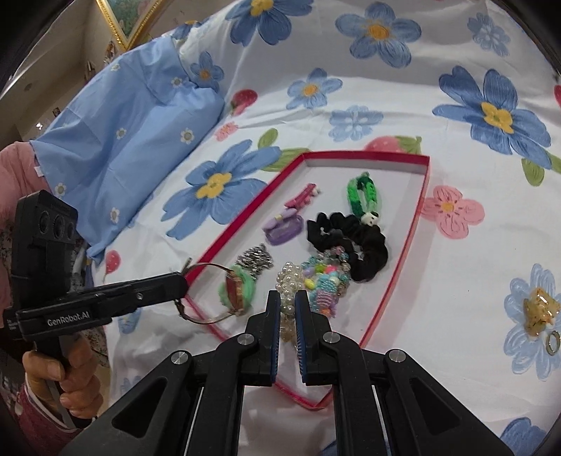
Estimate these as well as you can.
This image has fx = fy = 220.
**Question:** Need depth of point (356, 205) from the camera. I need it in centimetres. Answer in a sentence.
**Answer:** From the lens, point (356, 205) is about 23 cm away.

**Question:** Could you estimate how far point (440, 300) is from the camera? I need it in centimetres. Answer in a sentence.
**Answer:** The depth of point (440, 300) is 14 cm.

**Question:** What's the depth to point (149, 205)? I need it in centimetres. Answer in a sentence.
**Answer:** From the lens, point (149, 205) is about 50 cm away.

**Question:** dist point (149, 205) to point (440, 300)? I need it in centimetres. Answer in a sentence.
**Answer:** In the real scene, point (149, 205) and point (440, 300) are separated by 63 cm, point to point.

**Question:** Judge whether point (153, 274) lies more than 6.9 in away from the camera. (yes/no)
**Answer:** yes

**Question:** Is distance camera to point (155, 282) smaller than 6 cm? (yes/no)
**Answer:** no

